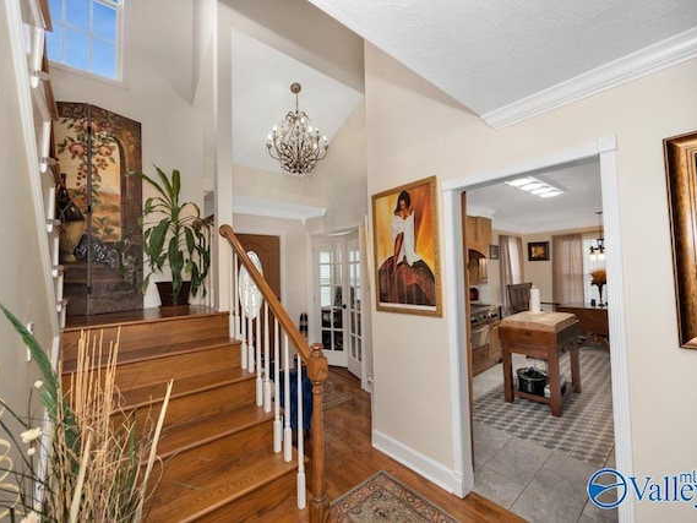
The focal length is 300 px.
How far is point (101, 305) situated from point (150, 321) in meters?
1.17

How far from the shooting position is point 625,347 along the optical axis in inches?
56.3

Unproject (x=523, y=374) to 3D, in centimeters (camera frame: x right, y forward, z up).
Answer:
(203, 350, -131)

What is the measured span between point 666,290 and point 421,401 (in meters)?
1.58

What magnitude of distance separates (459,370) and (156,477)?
1847mm

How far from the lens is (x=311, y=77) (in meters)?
3.70

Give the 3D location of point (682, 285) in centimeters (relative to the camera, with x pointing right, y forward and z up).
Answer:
(141, 127, -10)

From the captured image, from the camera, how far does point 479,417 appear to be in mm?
3088

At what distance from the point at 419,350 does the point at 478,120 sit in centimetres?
167

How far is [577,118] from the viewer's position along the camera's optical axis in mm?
1568

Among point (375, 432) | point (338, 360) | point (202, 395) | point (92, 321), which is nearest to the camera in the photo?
point (202, 395)

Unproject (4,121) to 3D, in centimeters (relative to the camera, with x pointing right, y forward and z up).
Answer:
(-108, 95, 44)

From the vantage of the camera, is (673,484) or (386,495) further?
(386,495)

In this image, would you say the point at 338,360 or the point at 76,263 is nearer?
the point at 76,263

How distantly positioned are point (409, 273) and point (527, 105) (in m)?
1.30

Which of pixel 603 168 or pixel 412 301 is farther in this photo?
pixel 412 301

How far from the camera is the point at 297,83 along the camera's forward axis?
12.2 ft

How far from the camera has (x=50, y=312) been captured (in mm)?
1541

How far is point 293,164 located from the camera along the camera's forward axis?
3514 millimetres

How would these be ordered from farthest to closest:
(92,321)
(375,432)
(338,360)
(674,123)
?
(338,360), (375,432), (92,321), (674,123)

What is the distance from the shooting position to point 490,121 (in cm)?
186

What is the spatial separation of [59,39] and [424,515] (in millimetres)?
5018

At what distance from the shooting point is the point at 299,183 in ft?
15.8
